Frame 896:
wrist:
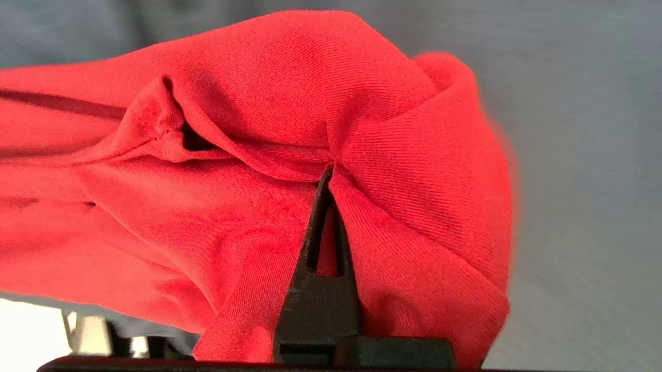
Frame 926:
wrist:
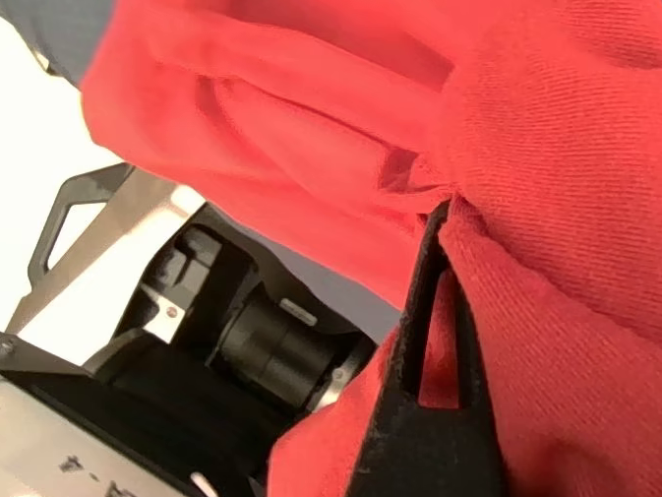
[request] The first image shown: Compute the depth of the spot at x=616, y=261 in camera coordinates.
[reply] I'd estimate 18.0 cm.
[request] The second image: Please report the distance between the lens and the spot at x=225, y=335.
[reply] 78.4 cm.
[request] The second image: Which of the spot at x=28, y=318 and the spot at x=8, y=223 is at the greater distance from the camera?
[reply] Probably the spot at x=8, y=223.
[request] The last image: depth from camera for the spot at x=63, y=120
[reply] It's about 103.3 cm away.
